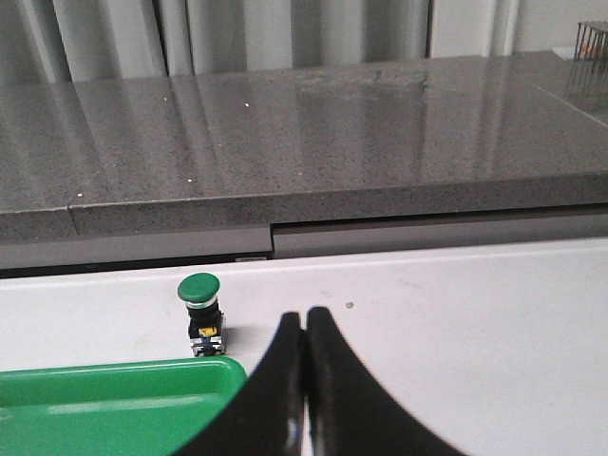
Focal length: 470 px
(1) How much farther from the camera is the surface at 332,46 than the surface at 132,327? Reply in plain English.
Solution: Along the viewing axis, the surface at 332,46 lies beyond the surface at 132,327 by 588 mm.
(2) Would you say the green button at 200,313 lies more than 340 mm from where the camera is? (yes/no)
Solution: Yes.
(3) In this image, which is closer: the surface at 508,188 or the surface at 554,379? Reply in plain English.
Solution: In this photo, of the surface at 508,188 and the surface at 554,379, the one closer to the camera is the surface at 554,379.
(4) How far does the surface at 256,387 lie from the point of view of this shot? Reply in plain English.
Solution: From where the picture was taken, the surface at 256,387 is about 79 mm away.
